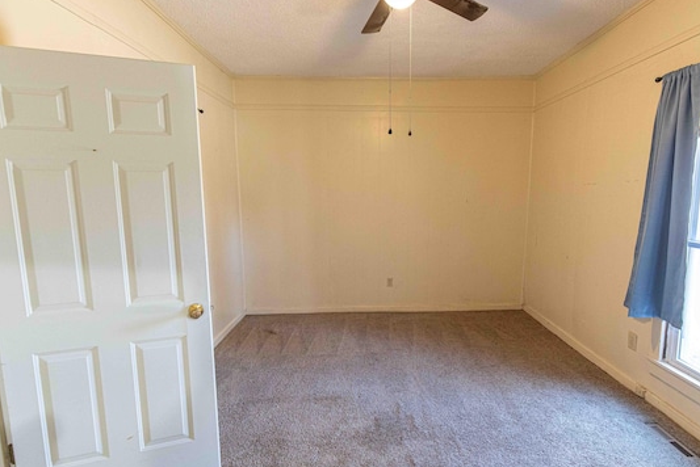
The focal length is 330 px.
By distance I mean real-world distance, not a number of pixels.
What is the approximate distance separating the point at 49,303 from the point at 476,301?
389 cm

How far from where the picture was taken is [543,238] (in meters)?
3.59

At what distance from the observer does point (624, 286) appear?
2.40 m

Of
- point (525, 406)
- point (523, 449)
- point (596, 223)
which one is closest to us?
point (523, 449)

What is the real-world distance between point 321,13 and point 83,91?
1.69 m

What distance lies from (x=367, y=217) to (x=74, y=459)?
3105 mm

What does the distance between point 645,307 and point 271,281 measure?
360 cm

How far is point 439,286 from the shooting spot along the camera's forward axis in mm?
4089

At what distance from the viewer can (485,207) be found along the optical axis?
3966 mm

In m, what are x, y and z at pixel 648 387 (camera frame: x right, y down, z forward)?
(2.12, 1.09, 2.18)

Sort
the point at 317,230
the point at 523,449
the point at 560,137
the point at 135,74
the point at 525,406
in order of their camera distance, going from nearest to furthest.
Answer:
the point at 135,74
the point at 523,449
the point at 525,406
the point at 560,137
the point at 317,230

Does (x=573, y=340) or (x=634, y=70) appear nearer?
(x=634, y=70)

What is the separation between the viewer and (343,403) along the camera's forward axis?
2.36 metres

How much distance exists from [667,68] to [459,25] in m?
1.44

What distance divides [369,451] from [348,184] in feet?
9.23

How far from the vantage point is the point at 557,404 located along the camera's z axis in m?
2.20

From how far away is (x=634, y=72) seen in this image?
230 centimetres

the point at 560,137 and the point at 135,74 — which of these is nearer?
the point at 135,74

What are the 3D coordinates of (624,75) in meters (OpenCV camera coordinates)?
(2.09, -1.20, 2.41)

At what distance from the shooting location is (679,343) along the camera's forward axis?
2.01 m

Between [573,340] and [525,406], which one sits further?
[573,340]

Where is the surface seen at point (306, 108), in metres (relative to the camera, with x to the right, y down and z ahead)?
(-0.47, -1.43, 3.93)

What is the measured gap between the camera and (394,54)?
3.22 metres
